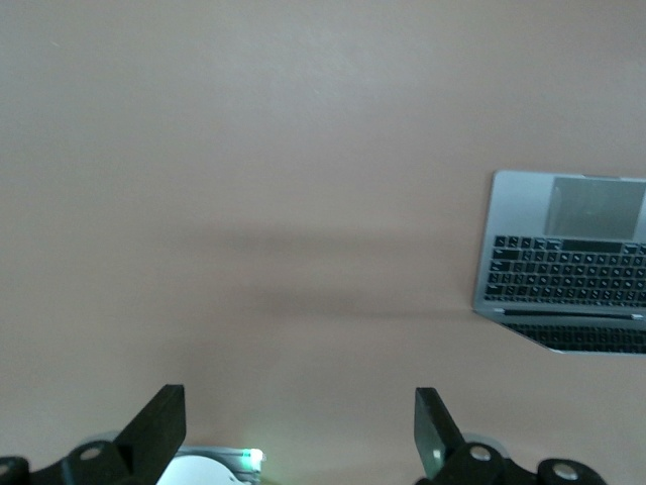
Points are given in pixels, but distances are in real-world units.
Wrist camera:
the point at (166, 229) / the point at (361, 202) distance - 27.7 centimeters.
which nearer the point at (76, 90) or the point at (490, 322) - The point at (76, 90).
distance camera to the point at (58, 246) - 54.9 centimeters.
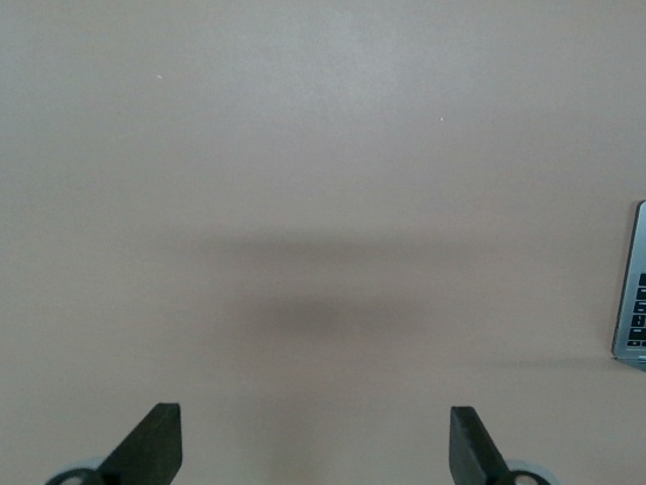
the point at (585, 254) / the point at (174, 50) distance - 55.0 centimeters.
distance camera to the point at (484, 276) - 56.6 centimeters.
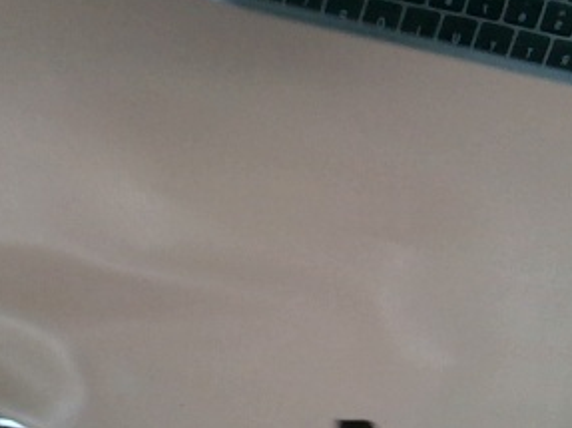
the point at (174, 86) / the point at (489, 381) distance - 36.6 centimeters.
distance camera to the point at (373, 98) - 43.1 centimeters.
